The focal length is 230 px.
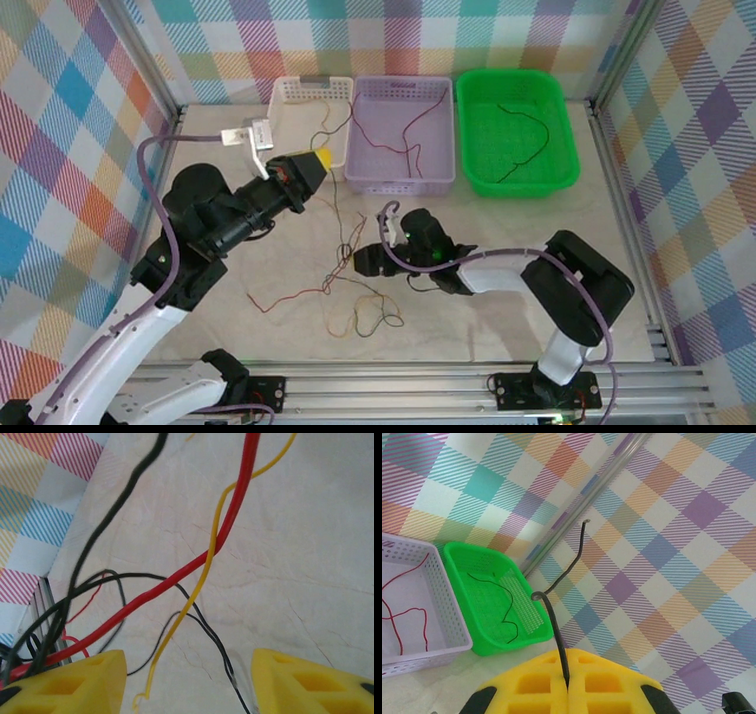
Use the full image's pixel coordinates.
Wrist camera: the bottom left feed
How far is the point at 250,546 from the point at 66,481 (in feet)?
1.666

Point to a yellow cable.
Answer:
[187, 610]

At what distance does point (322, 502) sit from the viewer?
0.466 ft

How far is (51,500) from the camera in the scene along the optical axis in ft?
1.693

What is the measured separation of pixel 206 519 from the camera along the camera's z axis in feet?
0.688

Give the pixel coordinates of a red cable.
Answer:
(175, 578)

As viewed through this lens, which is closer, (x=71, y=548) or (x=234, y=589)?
(x=234, y=589)

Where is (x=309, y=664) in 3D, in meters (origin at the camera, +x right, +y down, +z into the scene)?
(0.041, 0.029, 0.075)

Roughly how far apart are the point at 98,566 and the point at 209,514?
20.9cm

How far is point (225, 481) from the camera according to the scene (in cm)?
20.5

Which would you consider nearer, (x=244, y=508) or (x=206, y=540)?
(x=244, y=508)

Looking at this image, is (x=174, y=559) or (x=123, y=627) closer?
(x=174, y=559)

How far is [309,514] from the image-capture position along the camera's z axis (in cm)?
14.5

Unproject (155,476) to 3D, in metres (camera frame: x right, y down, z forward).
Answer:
(-0.037, -0.125, 0.294)

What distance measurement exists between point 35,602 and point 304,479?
594mm

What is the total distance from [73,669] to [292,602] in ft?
0.400

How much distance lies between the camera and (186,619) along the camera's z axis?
0.196 m

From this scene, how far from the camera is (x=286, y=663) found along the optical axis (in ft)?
0.249

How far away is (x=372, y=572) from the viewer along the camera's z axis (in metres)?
0.116
